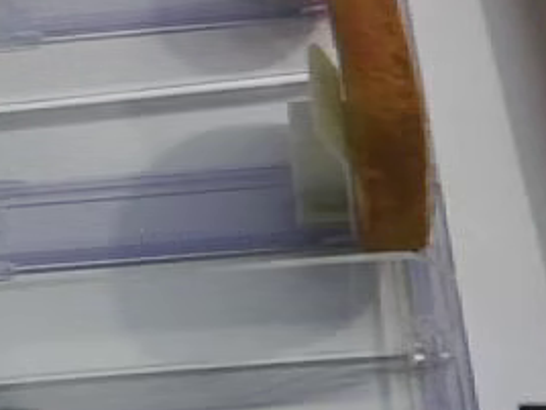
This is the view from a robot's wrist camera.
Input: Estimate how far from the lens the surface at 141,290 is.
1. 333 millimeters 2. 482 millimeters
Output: 1
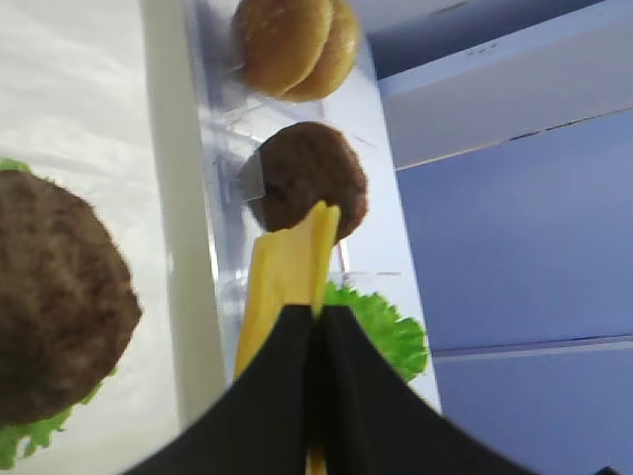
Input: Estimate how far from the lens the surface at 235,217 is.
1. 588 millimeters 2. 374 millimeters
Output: 2
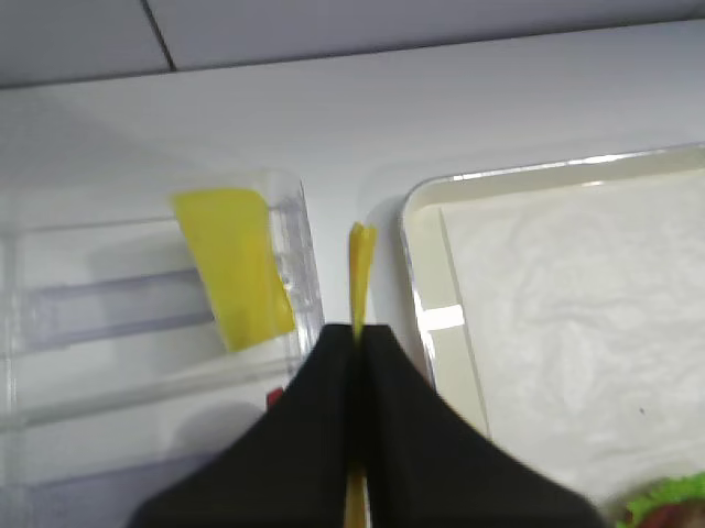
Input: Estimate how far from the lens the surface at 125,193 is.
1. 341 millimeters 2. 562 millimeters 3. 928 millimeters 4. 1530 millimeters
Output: 1
